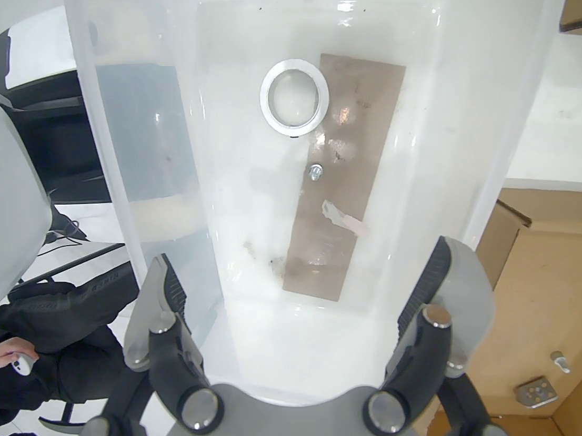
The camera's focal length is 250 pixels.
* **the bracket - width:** 2.9 cm
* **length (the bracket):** 4.2 cm
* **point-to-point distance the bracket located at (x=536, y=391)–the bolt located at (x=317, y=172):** 35.8 cm
